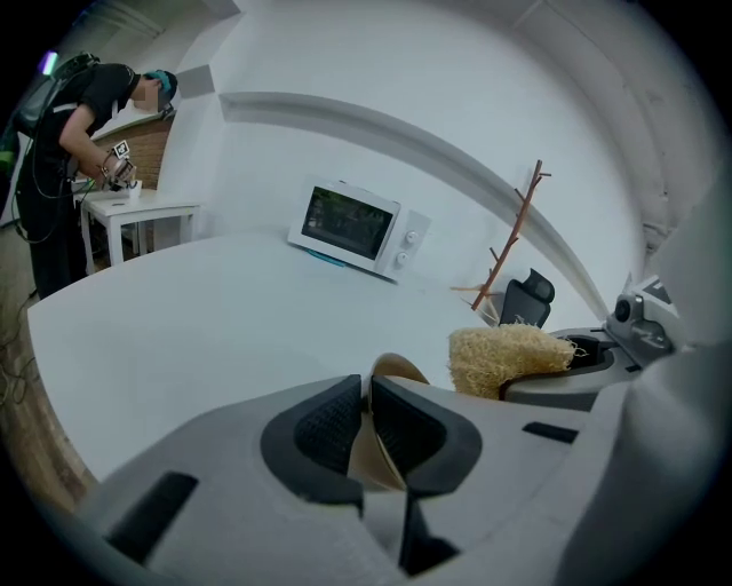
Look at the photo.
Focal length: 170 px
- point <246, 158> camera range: 79.0 centimeters
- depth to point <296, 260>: 46.5 centimeters
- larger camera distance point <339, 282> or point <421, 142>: Point <421, 142>
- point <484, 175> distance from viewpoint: 78.4 centimeters
